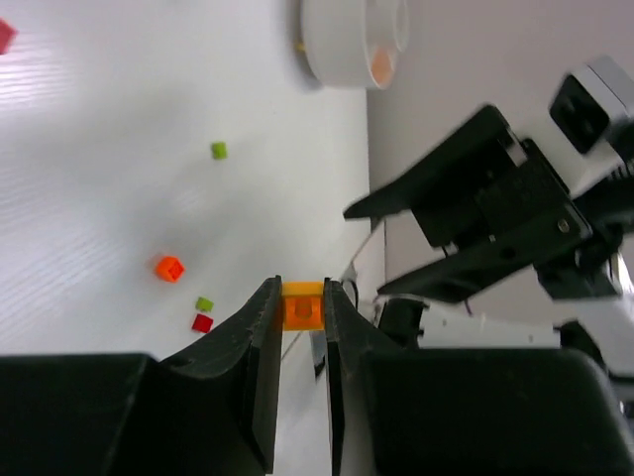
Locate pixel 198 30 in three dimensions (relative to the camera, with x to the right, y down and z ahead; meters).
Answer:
(-0.107, -0.182, 0.336)

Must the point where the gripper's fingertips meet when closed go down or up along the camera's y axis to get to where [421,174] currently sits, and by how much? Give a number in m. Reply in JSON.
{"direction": "up", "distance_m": 0.063}

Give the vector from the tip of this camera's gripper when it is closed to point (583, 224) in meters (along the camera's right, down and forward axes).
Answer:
(0.162, -0.027, 0.078)

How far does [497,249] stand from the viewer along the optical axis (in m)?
0.239

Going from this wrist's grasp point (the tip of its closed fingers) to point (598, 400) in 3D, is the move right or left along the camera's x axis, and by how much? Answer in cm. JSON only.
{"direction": "right", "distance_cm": 3.0}

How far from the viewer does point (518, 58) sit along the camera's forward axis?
2.188 ft

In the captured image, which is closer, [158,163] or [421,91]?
[158,163]

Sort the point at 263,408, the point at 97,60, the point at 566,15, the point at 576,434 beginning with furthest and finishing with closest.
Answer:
the point at 566,15 > the point at 97,60 > the point at 263,408 > the point at 576,434

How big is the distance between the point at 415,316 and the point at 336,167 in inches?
10.87

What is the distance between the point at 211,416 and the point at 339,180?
24.94 inches

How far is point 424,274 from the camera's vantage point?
243 millimetres

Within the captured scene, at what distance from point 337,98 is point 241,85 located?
0.256 m

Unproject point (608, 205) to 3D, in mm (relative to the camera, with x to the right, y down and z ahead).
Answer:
(208, -23, 277)

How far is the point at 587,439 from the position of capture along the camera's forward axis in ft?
0.095

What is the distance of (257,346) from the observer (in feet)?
0.267

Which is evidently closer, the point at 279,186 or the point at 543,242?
the point at 543,242

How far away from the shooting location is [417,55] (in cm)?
72.8

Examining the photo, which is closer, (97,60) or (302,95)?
(97,60)

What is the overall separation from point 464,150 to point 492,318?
74.4 centimetres

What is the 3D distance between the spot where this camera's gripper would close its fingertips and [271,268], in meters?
0.357

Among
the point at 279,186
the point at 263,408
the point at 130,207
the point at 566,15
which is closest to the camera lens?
the point at 263,408

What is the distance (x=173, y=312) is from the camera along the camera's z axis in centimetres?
35.3

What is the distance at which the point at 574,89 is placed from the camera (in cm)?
22.1

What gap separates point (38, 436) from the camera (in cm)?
3.0

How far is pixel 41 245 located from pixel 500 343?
0.560m

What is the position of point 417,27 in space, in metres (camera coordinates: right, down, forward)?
(0.178, -0.387, 0.707)

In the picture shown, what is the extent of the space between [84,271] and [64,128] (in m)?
0.096
